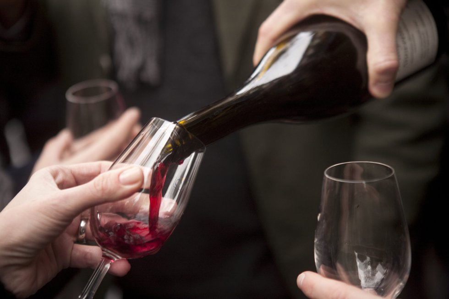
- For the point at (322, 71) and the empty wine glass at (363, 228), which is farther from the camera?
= point at (322, 71)
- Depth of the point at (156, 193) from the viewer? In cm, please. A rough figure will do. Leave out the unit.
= 51
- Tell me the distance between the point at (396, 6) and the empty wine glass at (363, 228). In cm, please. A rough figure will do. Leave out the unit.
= 21
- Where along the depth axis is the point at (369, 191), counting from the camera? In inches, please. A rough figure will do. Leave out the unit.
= 20
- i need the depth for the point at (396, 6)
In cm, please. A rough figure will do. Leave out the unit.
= 59
